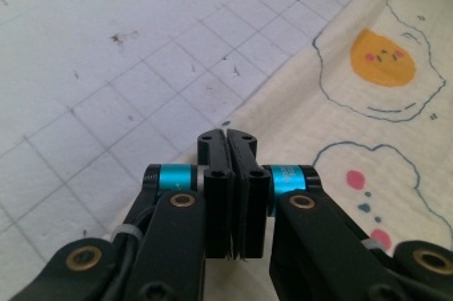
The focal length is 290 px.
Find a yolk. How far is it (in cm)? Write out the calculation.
Location: (383, 64)
Edge pixels: (352, 47), (411, 77)
Apparent size = √((411 − 352)² + (77 − 47)²) = 66 px
Physical size ≈ 3.5 cm
Distance from the camera = focal length × physical size / apparent size = 290 × 3.5 / 66 = 15.4 cm
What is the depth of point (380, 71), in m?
0.151
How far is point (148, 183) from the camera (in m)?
0.079
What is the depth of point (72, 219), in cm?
9.9
